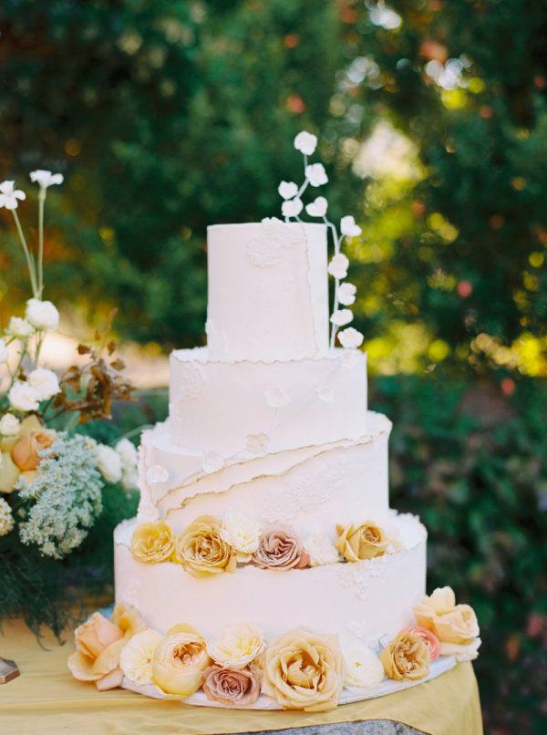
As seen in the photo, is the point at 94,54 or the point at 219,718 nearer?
the point at 219,718

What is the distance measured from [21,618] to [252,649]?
0.91 m

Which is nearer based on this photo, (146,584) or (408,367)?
(146,584)

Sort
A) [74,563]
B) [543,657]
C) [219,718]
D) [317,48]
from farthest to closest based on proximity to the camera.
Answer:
1. [317,48]
2. [543,657]
3. [74,563]
4. [219,718]

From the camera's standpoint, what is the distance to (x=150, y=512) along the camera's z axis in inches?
85.4

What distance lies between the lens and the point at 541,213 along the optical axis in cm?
389

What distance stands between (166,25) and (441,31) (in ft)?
5.27

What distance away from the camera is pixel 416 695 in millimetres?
1885

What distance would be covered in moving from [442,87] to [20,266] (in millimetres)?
2651

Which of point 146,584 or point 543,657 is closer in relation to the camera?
point 146,584

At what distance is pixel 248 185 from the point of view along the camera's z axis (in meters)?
4.13

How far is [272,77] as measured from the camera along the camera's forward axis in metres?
4.26

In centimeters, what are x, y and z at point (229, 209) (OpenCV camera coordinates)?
(-23, -83, 419)

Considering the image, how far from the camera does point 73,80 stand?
485 cm

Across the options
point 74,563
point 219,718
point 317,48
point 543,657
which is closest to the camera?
point 219,718

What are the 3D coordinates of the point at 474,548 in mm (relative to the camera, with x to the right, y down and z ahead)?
(931, 838, 3684)

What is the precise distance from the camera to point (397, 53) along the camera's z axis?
4.98m

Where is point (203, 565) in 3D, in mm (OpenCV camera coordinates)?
(-165, 470, 1885)

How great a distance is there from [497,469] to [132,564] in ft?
6.92

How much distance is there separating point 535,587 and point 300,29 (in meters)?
3.18

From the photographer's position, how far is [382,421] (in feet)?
7.68

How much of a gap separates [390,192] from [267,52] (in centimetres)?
108

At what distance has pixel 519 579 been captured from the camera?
11.9ft
